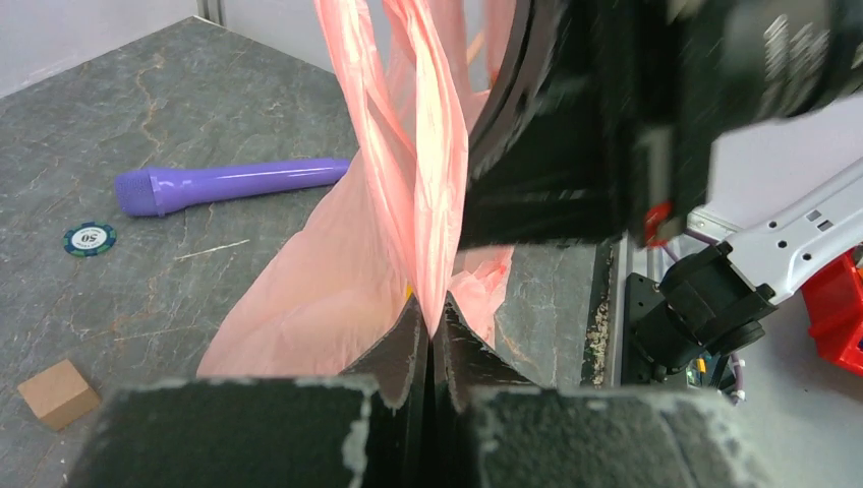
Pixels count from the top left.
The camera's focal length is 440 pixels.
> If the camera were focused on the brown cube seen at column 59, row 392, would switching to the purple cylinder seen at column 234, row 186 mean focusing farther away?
yes
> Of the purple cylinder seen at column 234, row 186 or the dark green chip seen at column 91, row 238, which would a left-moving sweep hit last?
the dark green chip
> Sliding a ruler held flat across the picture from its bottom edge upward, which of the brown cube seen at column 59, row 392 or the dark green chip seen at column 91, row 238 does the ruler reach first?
the brown cube
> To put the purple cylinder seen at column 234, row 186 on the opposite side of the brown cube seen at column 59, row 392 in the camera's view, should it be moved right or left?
left
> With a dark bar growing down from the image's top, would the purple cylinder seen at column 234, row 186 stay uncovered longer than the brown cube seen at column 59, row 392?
no
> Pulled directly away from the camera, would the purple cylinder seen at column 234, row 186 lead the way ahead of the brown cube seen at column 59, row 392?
yes
